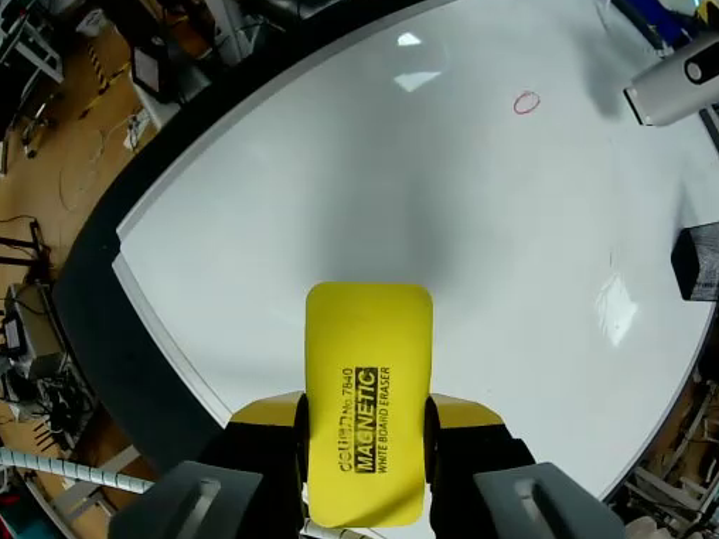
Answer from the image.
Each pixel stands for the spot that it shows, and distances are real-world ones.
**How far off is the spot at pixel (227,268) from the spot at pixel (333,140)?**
0.123m.

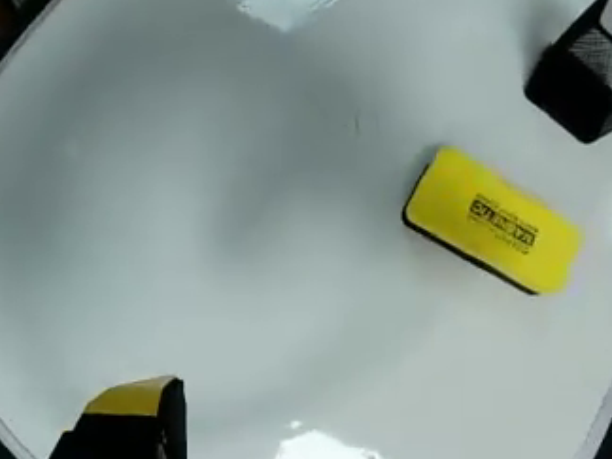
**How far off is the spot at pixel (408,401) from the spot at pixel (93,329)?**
0.204m.

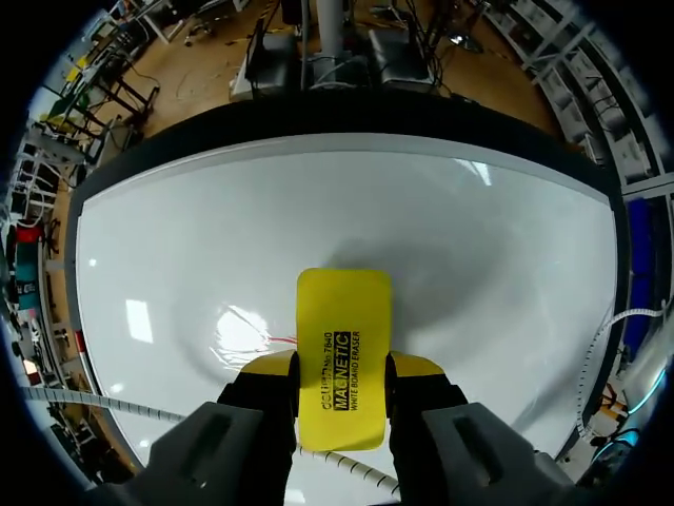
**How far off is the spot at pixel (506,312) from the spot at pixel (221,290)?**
0.227m.

